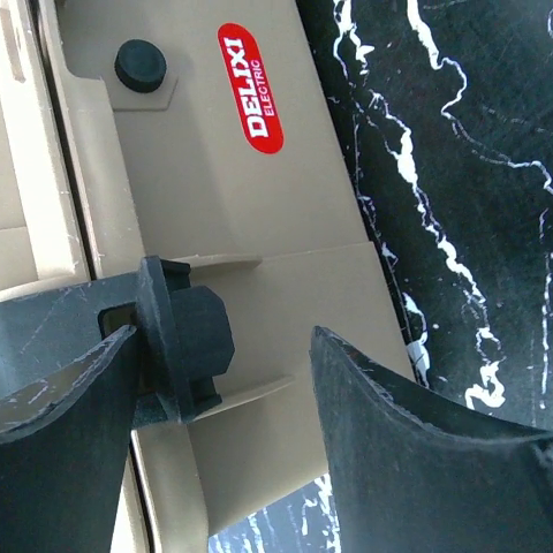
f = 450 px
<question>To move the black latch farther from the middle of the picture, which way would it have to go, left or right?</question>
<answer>left</answer>
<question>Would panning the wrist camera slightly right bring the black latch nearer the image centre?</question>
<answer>no</answer>
